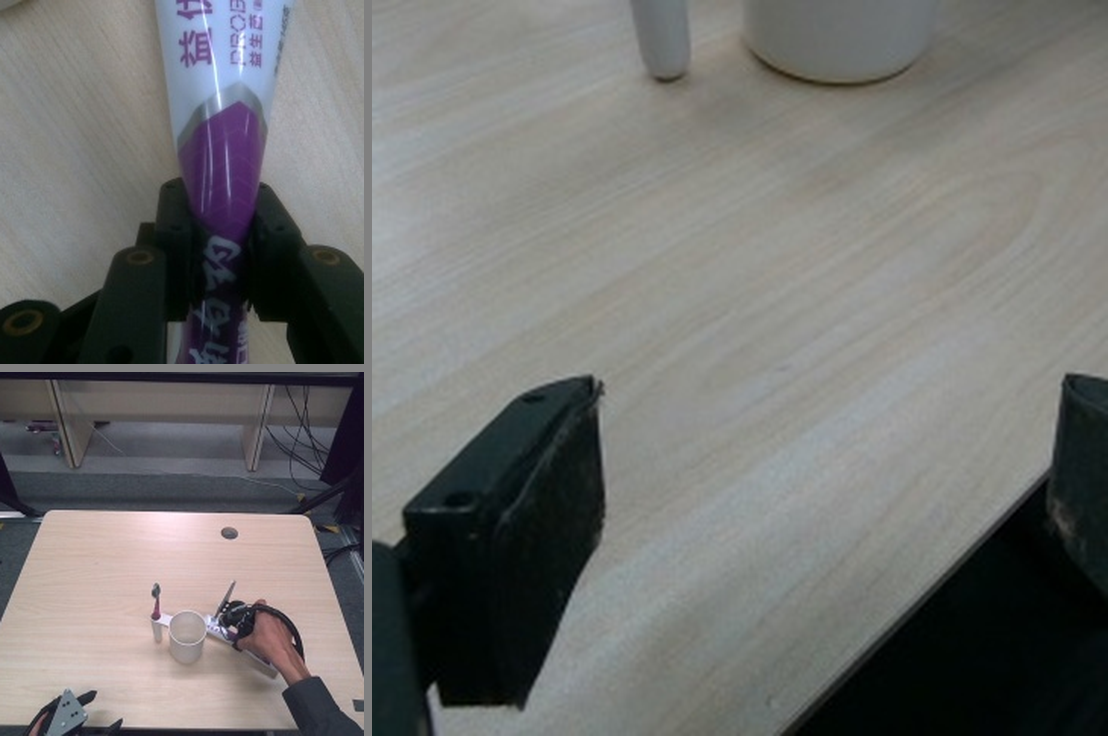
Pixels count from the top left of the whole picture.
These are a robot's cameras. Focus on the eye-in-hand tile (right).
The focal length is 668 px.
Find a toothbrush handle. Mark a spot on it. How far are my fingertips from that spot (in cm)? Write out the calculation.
Where the fingertips would meet: pixel (834, 412), depth ~ 11.4 cm
Toothbrush handle: pixel (658, 38), depth ~ 22.0 cm
Forward = object depth - fingertip depth = 22.0 - 11.4 = 10.6 cm
Right of the fingertips ~ -4.9 cm
Down from the fingertips ~ -11.7 cm
Total distance = sqrt(forward**2 + right**2 + down**2) = sqrt(10.6**2 + (-4.9)**2 + (-11.7)**2) = 16.5 cm
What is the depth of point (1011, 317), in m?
0.172
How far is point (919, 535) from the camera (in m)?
0.137
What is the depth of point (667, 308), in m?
0.172
